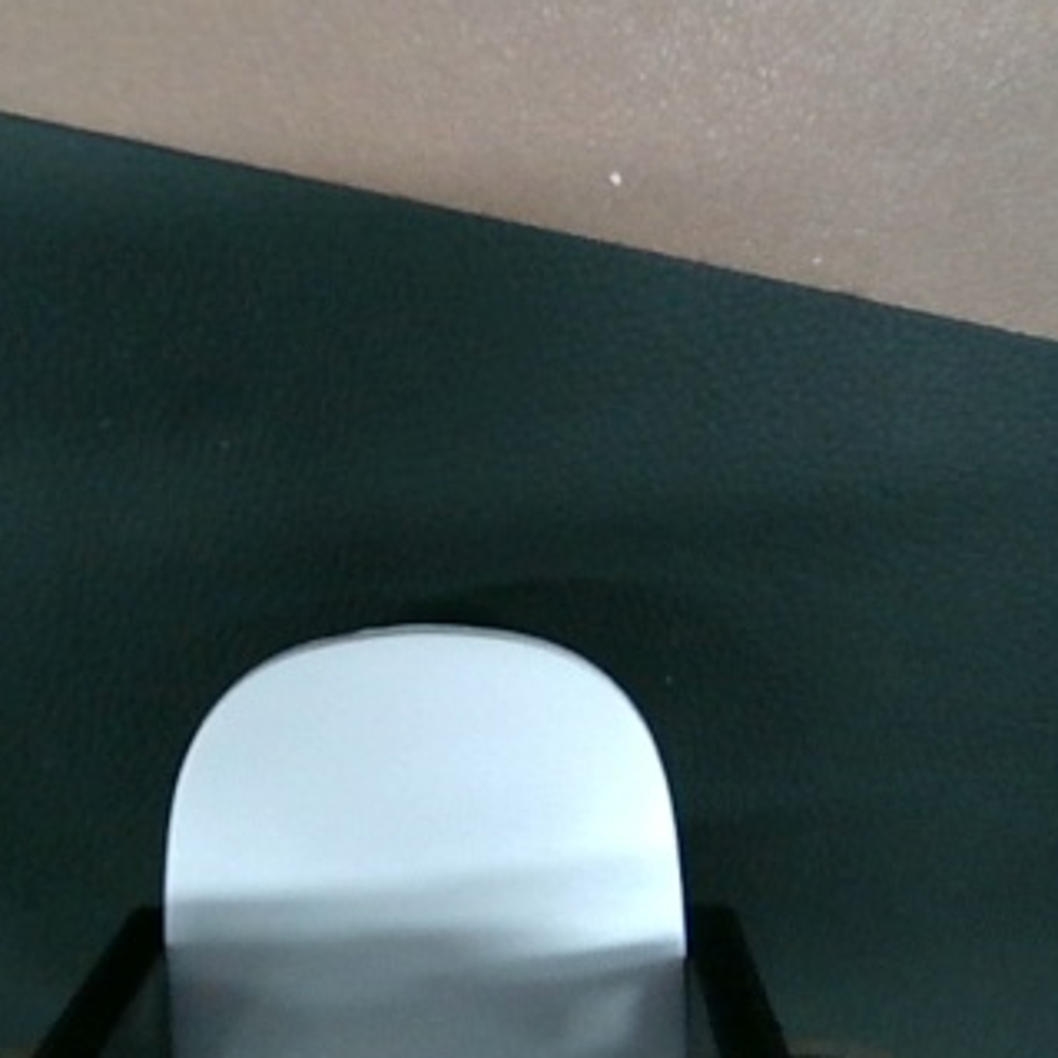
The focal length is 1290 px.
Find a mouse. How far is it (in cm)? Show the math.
Pixel: (422, 887)
Edges: (168, 952), (685, 938)
Size in the image = √((685 - 168)² + (952 - 938)²) = 517 px
Actual size ≈ 5.8 cm
Depth = focal length × actual size / size in the image = 1290 × 5.8 / 517 = 14.5 cm
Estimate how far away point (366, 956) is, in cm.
14.3
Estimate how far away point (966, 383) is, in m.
0.16
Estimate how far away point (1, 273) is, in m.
0.15
